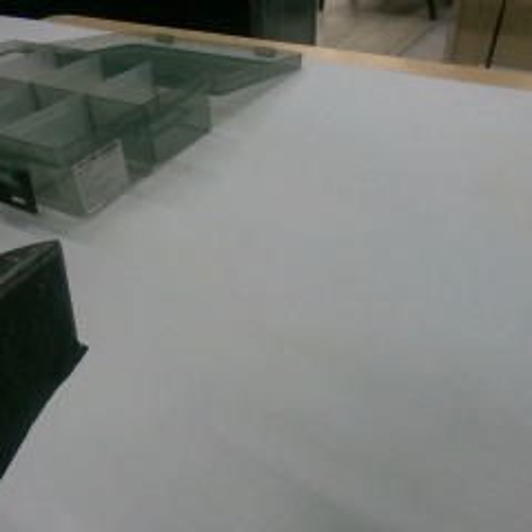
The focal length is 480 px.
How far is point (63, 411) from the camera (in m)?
0.17
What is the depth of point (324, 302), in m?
0.21
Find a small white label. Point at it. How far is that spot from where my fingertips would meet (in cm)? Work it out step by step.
Where the fingertips would meet: pixel (312, 293), depth ≈ 11.2 cm
Small white label: pixel (100, 171), depth ≈ 25.6 cm
Ahead = object depth - fingertip depth = 25.6 - 11.2 = 14.4 cm
Right of the fingertips ≈ -10.1 cm
Down from the fingertips ≈ -5.7 cm
Distance = √(ahead² + right² + down²) = √(14.4² + (-10.1)² + (-5.7)²) = 18.5 cm
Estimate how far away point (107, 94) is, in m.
0.30
